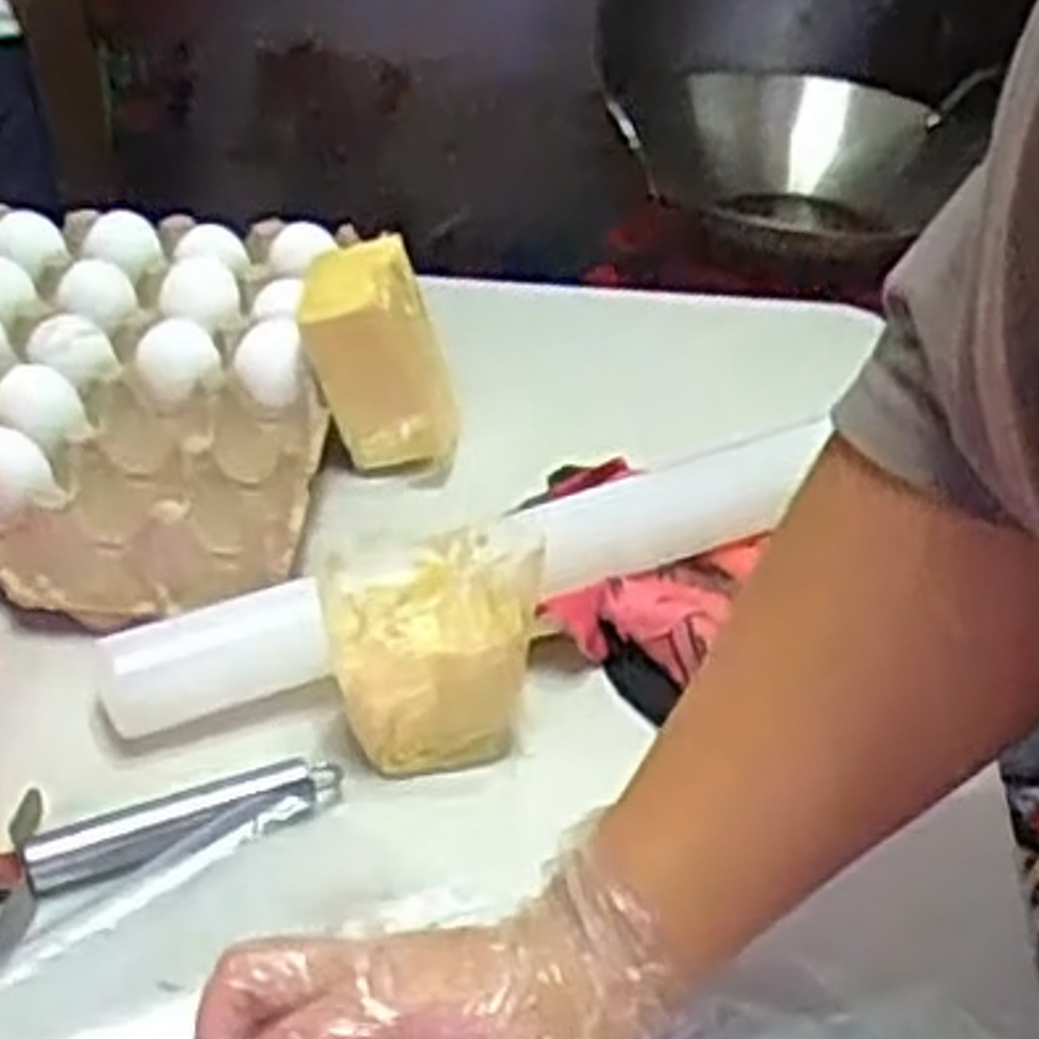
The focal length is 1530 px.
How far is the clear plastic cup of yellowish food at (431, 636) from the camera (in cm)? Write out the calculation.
Edges: (430, 536), (430, 775)
Real size ≈ 8.7 cm
Size in the image = 775 - 536 = 239 px
Depth = focal length × real size / size in the image = 1530 × 8.7 / 239 = 55.7 cm
